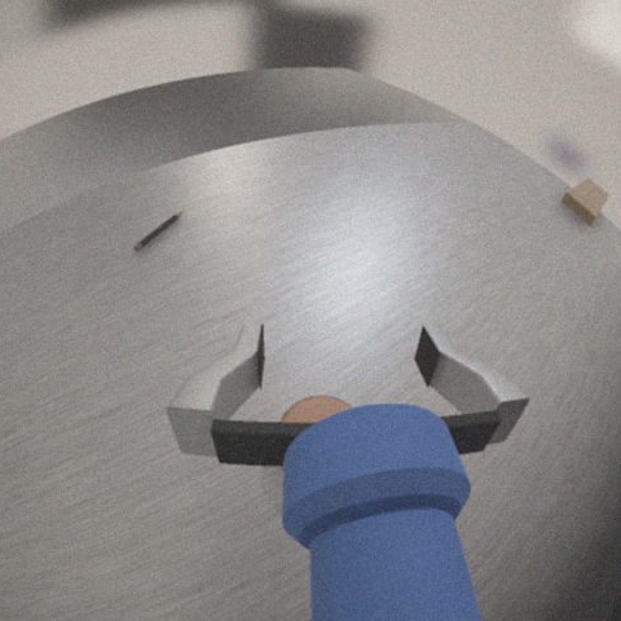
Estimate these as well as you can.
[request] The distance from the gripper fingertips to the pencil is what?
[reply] 16.2 inches
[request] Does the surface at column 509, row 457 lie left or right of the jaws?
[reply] Right
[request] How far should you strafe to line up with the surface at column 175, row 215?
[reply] Left 8.7 inches
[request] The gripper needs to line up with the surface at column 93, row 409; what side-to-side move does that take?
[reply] Left 9.7 inches
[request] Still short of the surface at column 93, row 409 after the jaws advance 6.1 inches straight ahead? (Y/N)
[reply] N
